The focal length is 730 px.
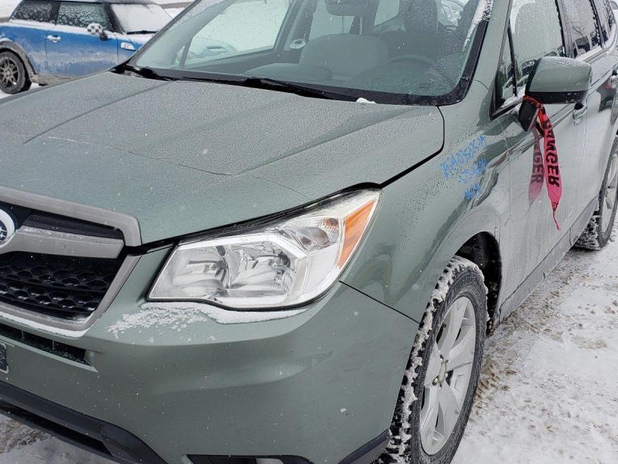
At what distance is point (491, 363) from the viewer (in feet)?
11.1

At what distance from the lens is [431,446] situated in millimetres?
2398

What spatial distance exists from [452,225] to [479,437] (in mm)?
1018

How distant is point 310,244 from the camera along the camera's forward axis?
1.85 m

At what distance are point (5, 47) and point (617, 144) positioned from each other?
32.5 ft

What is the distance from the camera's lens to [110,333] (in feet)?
5.84

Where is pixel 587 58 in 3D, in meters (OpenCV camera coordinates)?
(1.49, -0.93, 3.87)

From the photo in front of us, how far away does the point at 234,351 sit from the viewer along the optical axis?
5.75ft

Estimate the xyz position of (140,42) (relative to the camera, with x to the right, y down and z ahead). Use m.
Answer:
(-2.47, -2.77, 10.47)

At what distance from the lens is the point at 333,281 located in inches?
72.4

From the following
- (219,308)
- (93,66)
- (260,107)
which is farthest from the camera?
(93,66)

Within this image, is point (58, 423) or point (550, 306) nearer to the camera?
point (58, 423)

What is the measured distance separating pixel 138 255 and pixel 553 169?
6.59ft

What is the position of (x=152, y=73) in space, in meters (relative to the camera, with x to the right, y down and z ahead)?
(-0.68, -0.69, 3.14)

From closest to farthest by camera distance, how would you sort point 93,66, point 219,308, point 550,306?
point 219,308 < point 550,306 < point 93,66

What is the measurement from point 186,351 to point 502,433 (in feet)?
5.17

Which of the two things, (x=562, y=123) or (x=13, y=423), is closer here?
(x=13, y=423)

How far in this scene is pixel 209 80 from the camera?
115 inches

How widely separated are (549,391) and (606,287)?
4.64 ft

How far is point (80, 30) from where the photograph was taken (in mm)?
10829

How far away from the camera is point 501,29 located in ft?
9.11

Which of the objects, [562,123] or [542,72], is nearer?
[542,72]

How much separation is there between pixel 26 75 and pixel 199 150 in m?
10.5
